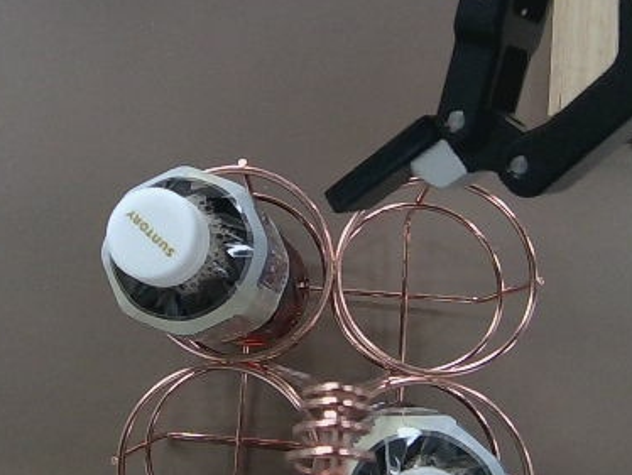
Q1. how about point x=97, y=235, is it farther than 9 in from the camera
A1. yes

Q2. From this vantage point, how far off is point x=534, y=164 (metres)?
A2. It's 0.193 m away.

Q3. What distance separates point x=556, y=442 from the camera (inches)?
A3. Roughly 18.4 in.

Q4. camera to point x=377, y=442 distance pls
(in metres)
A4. About 0.293 m from the camera.

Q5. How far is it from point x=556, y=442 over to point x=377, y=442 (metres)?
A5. roughly 0.215 m

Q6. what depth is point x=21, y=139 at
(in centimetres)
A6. Its depth is about 46.7 cm.

